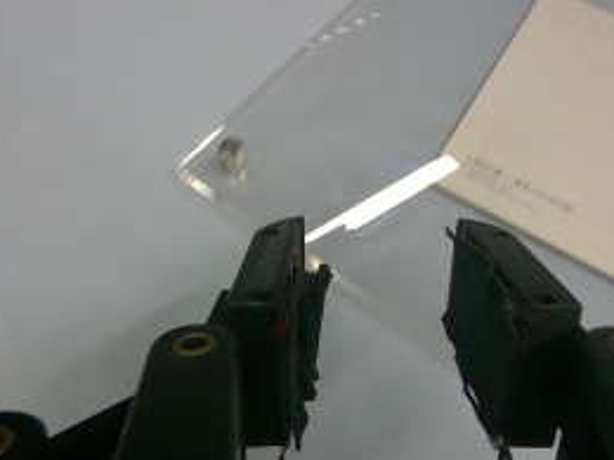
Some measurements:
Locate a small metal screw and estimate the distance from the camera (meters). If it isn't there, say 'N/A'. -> column 234, row 159, 0.196 m
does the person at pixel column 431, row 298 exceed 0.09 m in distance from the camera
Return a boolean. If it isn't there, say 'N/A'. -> N/A
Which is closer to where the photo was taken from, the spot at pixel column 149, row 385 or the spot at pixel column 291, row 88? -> the spot at pixel column 149, row 385
